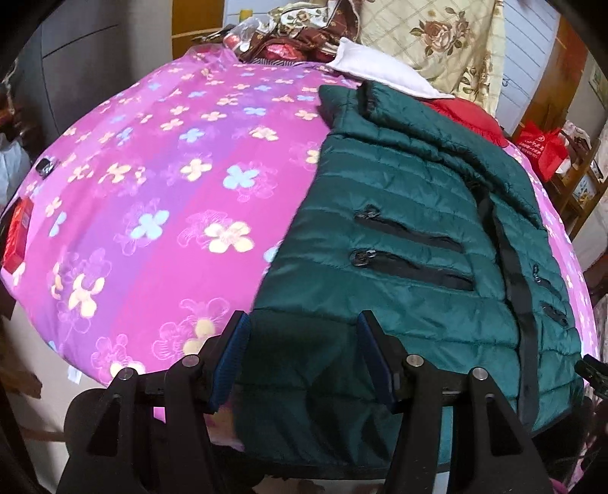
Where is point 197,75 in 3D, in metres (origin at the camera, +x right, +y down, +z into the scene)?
(-0.277, -0.465, 0.423)

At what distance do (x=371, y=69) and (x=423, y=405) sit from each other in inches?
32.23

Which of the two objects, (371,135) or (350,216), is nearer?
(350,216)

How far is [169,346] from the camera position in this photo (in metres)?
0.133

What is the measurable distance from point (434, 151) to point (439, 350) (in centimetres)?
26.0

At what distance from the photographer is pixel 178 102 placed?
13.61 inches

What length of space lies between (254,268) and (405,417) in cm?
14.7

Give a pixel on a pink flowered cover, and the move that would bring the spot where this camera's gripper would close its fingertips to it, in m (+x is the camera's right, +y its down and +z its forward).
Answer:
(160, 198), offset (-0.149, -0.094, 0.074)

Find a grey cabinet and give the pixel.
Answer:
(76,49)

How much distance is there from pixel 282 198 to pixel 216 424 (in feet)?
0.657

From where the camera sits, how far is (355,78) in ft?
1.871

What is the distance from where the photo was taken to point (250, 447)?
0.087 metres

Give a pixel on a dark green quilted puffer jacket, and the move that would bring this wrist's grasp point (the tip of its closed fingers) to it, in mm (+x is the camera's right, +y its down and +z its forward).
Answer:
(410, 236), offset (92, -51, 56)

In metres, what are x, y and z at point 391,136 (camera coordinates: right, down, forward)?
(0.112, -0.153, 0.258)

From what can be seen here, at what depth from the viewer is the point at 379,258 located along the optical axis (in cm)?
16.5

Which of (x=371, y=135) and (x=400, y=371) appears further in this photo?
(x=371, y=135)

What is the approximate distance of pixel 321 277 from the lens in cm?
14.6

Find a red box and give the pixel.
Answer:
(17, 236)

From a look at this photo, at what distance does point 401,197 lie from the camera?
0.212 metres

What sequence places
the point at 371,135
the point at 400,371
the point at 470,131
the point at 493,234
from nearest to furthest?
the point at 400,371 → the point at 493,234 → the point at 371,135 → the point at 470,131

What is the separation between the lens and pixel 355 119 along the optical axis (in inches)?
10.36
